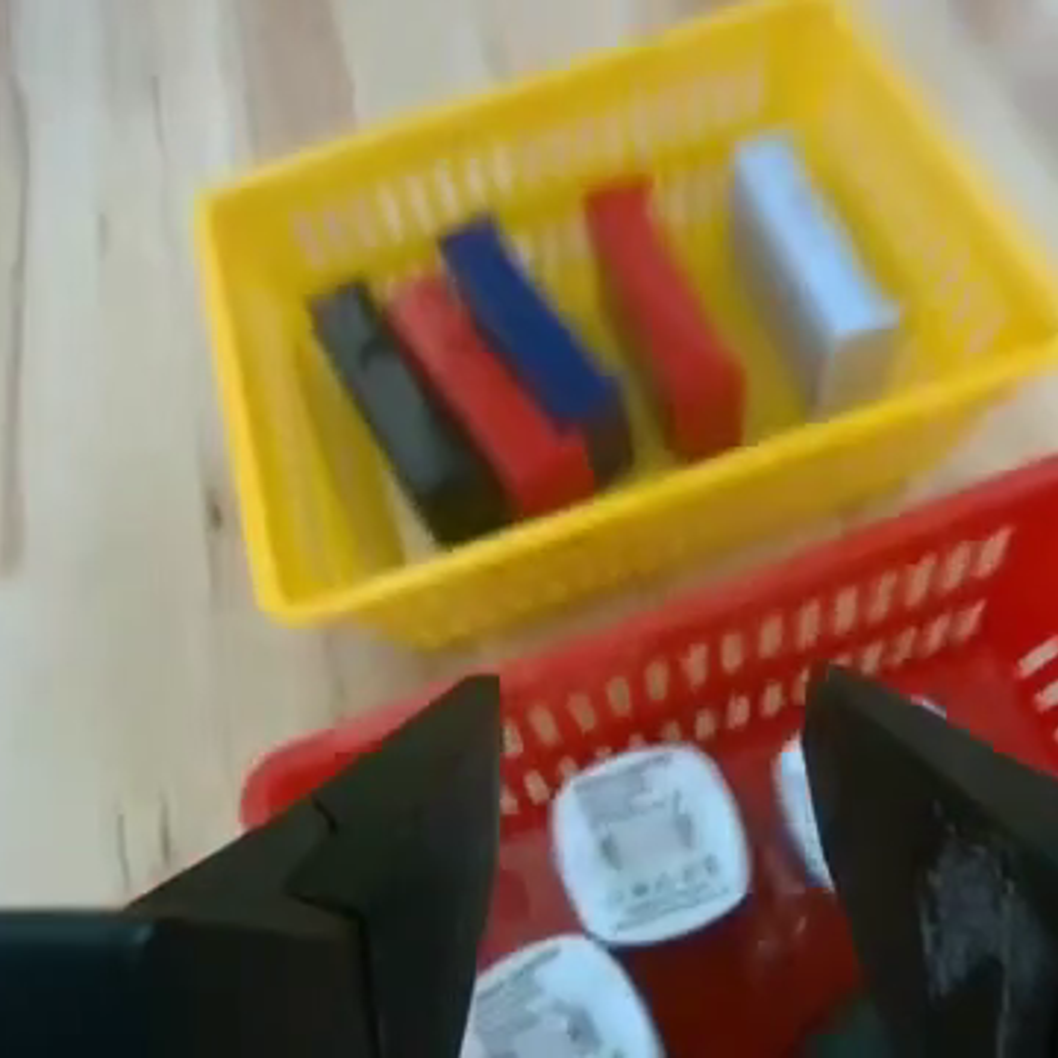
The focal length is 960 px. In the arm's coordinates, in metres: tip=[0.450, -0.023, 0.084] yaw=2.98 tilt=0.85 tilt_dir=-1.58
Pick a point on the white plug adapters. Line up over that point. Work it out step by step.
White plug adapters: pixel (636, 841)
Going straight down, the gripper lands at: (696, 810)
Offset right in the image: about -0.010 m
Offset up in the image: about -0.005 m
Image right, in the arm's axes = (cos(yaw), sin(yaw)) = (cos(2.98), sin(2.98)) = (-0.987, 0.161)
Image up, in the arm's axes = (-sin(yaw), cos(yaw)) = (-0.161, -0.987)
Move = offset right * image right + offset up * image up = -0.010 * (-0.987, 0.161) + (-0.005) * (-0.161, -0.987) = (0.011, 0.003) m
Goal = tip + move = (0.450, -0.023) + (0.011, 0.003) = (0.461, -0.020) m
Distance to move = sqrt(0.011^2 + 0.003^2) = 0.011 m
Lined up to begin with (within 0.02 m)? 0.011 < 0.02, so yes
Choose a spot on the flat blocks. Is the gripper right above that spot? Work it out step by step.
Flat blocks: pixel (533, 324)
Going straight down, the gripper lands at: (696, 810)
Offset right in the image: about -0.029 m
Offset up in the image: about 0.106 m
Image right, in the arm's axes = (cos(yaw), sin(yaw)) = (cos(2.98), sin(2.98)) = (-0.987, 0.161)
Image up, in the arm's axes = (-sin(yaw), cos(yaw)) = (-0.161, -0.987)
Move = offset right * image right + offset up * image up = -0.029 * (-0.987, 0.161) + 0.106 * (-0.161, -0.987) = (0.012, -0.109) m
Goal = tip + move = (0.450, -0.023) + (0.012, -0.109) = (0.462, -0.132) m
Distance to move = sqrt(0.012^2 + (-0.109)^2) = 0.110 m
Lined up (within 0.02 m)? 0.110 >= 0.02, so no
